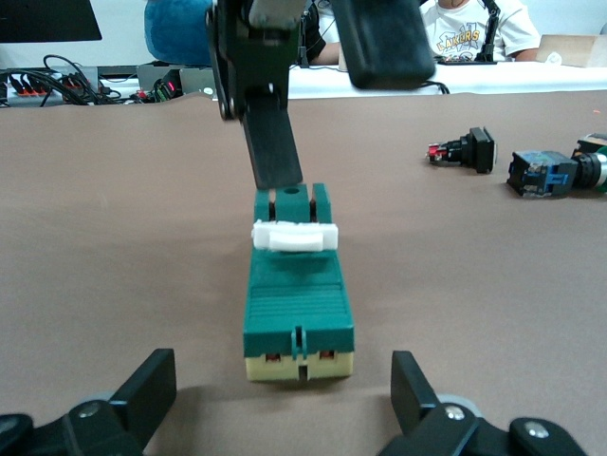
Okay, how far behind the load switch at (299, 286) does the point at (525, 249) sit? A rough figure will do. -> 3 inches
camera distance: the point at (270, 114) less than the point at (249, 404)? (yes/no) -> no
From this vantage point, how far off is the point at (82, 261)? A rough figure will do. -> 9 inches
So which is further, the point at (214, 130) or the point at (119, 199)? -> the point at (214, 130)
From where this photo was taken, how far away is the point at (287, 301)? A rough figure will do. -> 6 inches
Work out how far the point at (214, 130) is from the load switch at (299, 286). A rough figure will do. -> 16 inches
